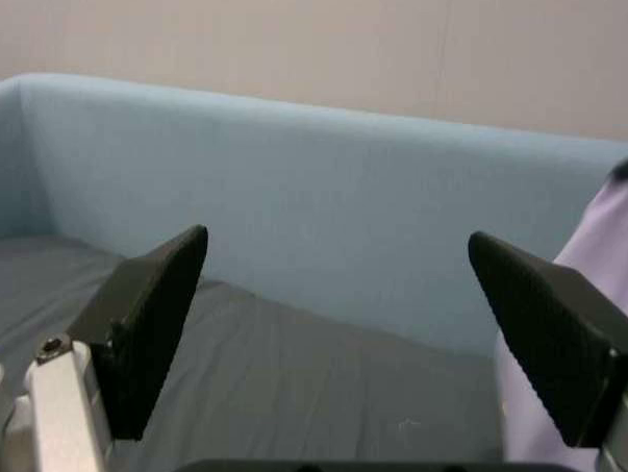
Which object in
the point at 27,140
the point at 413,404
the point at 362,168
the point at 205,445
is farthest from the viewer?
the point at 27,140

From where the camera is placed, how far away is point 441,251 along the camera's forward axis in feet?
2.48

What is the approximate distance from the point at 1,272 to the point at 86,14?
0.64 meters

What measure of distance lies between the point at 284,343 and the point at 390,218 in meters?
0.32

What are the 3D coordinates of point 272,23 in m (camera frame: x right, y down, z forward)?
(-0.112, -0.422, 0.901)

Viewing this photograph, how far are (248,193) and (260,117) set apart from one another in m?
0.14

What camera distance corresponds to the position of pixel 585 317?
0.08m

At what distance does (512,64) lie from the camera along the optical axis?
2.575 feet

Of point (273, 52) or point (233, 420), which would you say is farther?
point (273, 52)

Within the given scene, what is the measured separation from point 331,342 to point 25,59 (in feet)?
4.09

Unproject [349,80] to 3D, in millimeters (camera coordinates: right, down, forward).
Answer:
(90, -300, 881)

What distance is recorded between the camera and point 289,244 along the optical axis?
84.4cm

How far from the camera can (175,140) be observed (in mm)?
882

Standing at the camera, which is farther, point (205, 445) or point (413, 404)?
point (413, 404)

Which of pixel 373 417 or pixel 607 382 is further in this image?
pixel 373 417

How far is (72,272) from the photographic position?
0.77m

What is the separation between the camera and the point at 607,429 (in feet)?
0.26

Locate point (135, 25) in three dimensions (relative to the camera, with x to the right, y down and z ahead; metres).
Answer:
(-0.529, -0.467, 0.997)

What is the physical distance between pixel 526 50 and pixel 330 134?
1.520 ft

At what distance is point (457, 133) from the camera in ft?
2.40

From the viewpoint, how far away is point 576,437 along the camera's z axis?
83 millimetres

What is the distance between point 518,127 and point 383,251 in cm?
38.7

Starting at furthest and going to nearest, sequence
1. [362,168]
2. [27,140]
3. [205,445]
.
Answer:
[27,140] → [362,168] → [205,445]
